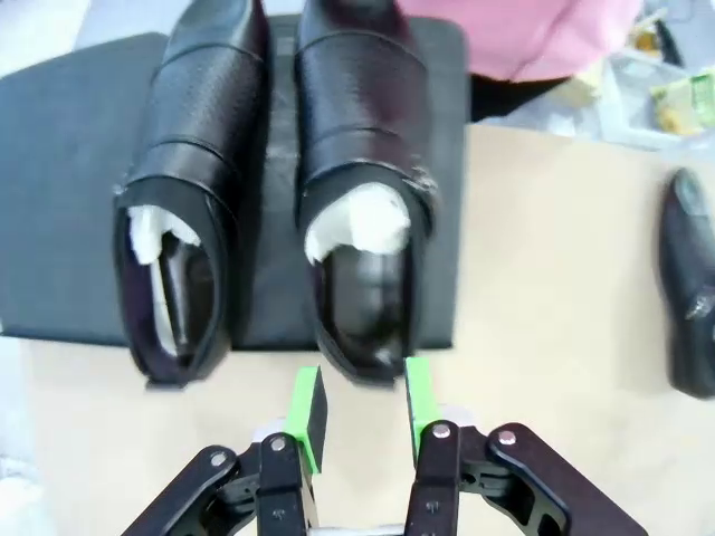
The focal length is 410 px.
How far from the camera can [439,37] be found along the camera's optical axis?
0.252 m

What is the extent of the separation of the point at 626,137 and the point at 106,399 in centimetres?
169.4

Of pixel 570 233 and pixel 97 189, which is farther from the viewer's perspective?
pixel 570 233

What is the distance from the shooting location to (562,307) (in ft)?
1.229

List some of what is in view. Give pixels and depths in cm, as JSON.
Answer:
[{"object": "low flat black stand", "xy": [66, 222], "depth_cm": 27.3}]

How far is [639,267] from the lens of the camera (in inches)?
14.96

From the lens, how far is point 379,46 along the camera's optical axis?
0.215m

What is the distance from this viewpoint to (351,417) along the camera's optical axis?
362mm

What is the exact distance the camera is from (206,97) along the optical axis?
204 millimetres

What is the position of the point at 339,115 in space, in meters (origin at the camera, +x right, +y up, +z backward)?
(-0.011, 0.084, -0.202)

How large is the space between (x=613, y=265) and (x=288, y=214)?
13.35 inches

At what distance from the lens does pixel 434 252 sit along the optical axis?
0.957 ft

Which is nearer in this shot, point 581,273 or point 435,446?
point 435,446

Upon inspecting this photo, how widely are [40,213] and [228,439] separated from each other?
0.893 ft

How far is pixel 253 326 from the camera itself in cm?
29.7

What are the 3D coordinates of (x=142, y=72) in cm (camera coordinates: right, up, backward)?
(-16.4, 15.3, -24.8)

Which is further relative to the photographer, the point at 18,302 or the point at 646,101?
the point at 646,101

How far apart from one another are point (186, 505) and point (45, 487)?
484 mm
